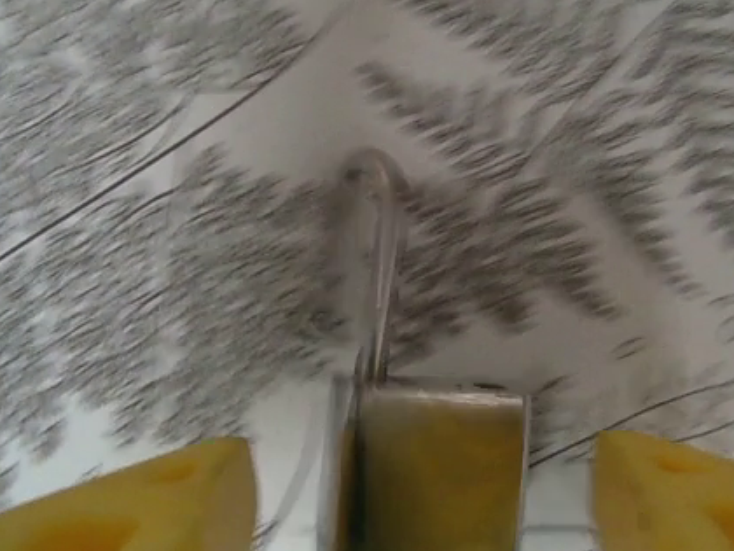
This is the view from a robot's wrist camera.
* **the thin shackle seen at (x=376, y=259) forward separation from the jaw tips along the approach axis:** 0.036 meters
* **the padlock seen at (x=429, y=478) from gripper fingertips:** 0.007 meters
